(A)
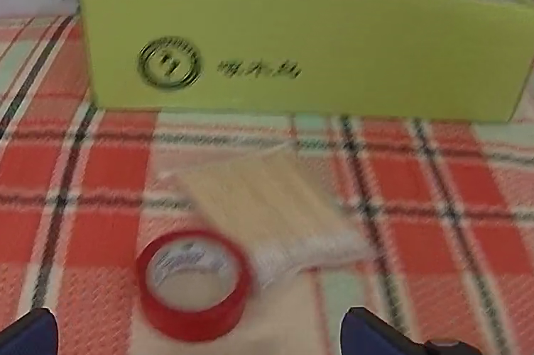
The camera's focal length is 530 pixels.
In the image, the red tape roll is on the left.
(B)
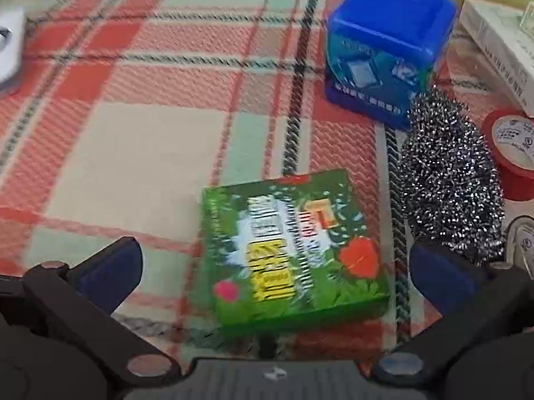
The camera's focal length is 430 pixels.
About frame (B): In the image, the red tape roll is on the right.
